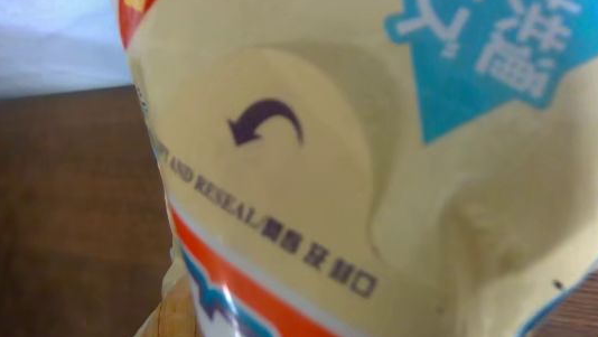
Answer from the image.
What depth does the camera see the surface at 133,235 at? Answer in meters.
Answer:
0.28 meters.
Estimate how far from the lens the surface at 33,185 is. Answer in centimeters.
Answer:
34 centimeters.
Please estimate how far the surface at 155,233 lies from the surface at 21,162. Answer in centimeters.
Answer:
19 centimeters.
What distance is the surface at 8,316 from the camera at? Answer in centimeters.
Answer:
31 centimeters.
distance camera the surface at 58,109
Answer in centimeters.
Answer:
36 centimeters.
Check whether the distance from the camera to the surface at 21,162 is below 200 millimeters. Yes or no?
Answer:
No.
